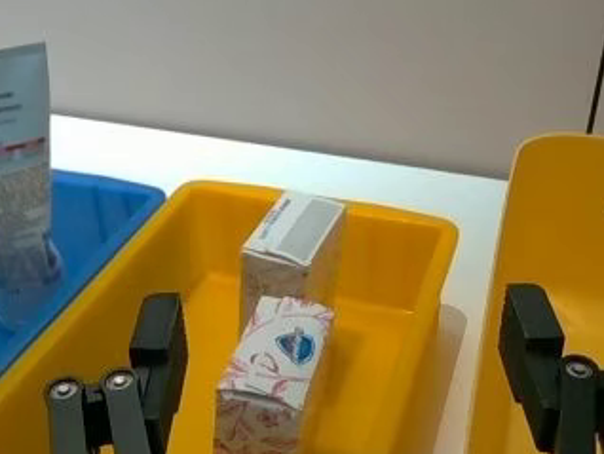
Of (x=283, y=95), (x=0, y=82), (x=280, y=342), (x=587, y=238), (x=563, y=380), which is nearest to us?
(x=563, y=380)

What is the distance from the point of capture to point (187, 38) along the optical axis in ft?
2.055

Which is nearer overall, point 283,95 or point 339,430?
point 339,430

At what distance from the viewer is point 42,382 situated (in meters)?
0.353

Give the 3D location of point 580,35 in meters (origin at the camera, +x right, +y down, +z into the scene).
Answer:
(0.193, -0.133, 0.513)

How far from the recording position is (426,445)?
0.386 m

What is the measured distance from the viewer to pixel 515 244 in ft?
1.453

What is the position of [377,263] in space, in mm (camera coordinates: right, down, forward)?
(46, 22, 458)

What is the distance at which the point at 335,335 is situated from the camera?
456 mm

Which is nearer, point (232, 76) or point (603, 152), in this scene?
point (603, 152)

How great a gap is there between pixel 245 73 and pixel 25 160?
0.278 meters

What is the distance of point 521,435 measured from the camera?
38.7 centimetres

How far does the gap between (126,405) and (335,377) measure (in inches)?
11.29

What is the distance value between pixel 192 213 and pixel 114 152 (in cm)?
21.0

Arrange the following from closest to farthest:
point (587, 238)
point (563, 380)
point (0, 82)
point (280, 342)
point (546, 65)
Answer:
1. point (563, 380)
2. point (280, 342)
3. point (0, 82)
4. point (587, 238)
5. point (546, 65)

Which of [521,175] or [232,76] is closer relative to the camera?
[521,175]

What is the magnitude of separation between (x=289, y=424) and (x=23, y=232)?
0.194 m

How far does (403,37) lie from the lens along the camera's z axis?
0.561 meters

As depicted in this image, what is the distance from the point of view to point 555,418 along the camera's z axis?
149 millimetres

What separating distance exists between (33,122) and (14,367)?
0.123 meters

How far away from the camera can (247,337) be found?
1.010 feet

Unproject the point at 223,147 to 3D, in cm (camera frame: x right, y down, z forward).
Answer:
(-6.9, -7.0, 66.2)

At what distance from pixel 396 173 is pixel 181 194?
212 millimetres
